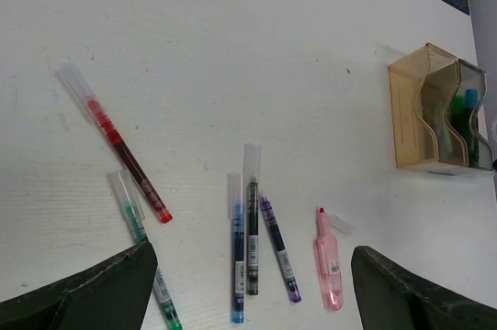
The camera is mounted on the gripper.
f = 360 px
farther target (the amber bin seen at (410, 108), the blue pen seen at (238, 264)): amber bin
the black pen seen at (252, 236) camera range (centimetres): 35
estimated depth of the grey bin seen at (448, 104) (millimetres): 523
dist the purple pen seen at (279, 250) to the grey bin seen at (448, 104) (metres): 0.36
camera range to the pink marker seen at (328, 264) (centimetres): 41
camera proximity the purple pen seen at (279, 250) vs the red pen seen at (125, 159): red pen
